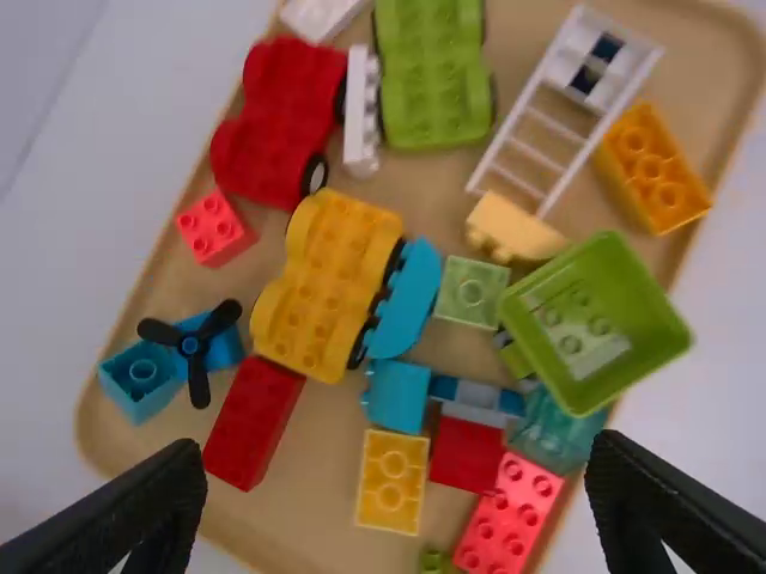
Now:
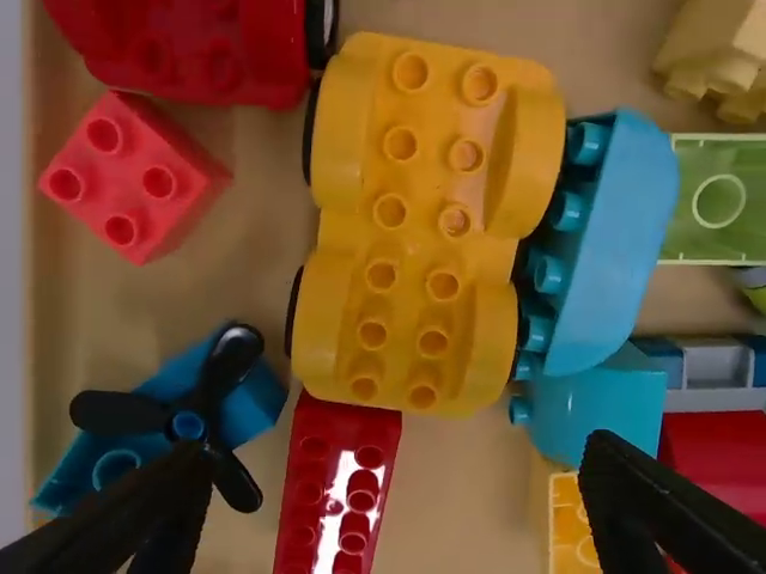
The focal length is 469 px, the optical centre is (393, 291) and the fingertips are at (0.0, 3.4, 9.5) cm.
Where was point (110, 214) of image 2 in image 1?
[198, 237]
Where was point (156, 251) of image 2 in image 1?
[210, 259]
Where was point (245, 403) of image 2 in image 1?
[222, 346]
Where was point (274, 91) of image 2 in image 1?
[284, 203]
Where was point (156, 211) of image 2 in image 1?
[217, 240]
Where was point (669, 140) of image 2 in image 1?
[447, 256]
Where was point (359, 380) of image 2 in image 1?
[279, 344]
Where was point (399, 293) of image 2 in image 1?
[313, 303]
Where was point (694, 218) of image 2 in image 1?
[461, 299]
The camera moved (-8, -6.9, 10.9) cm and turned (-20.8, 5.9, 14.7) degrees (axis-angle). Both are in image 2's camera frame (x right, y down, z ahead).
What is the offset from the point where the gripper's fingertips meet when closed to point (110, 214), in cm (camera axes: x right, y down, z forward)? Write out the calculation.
Match in image 1: (198, 237)
Lens distortion: small
Without the rotation = (198, 237) rotated by (20.8, -5.9, -14.7) degrees = (83, 112)
Shift in y = 112 − 214 = -102 px
Pixels from centre = 112 − 291 = -179 px
Depth = (focal length × move down − pixels from centre × move ahead) / shift = (469 × (-6.9) − (-179) × 10.9) / (-102) = (-3236.1 − (-1951.1)) / (-102) = -1285 / (-102) = 12.6 cm
Right of the camera = (x − centre x) × depth / focal length = (110 − 393) × 12.6 / 469 = -7.6 cm
Down from the camera = (y − centre y) × depth / focal length = (214 − 291) × 12.6 / 469 = -2.1 cm
From the fingertips = (right, down, depth) − fingertips = (-7.6, -2.1, 12.6) − (0.0, 3.4, 9.5) = (-7.6, -5.5, 3.1) cm
Would closing now pinch that exact spot? no
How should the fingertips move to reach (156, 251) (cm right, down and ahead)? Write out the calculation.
Match in image 1: (210, 259)
Lens distortion: small
Without the rotation = (210, 259) rotated by (20.8, -5.9, -14.7) degrees = (109, 134)
Shift in y = 134 − 251 = -117 px
Pixels from centre = 134 − 291 = -157 px
Depth = (focal length × move down − pixels from centre × move ahead) / shift = (469 × (-6.9) − (-157) × 10.9) / (-117) = (-3236.1 − (-1711.3)) / (-117) = -1524.8 / (-117) = 13.0 cm
Right of the camera = (x − centre x) × depth / focal length = (156 − 393) × 13.0 / 469 = -6.6 cm
Down from the camera = (y − centre y) × depth / focal length = (251 − 291) × 13.0 / 469 = -1.1 cm
From the fingertips = (right, down, depth) − fingertips = (-6.6, -1.1, 13.0) − (0.0, 3.4, 9.5) = (-6.6, -4.5, 3.5) cm
Would closing now pinch that exact spot? no
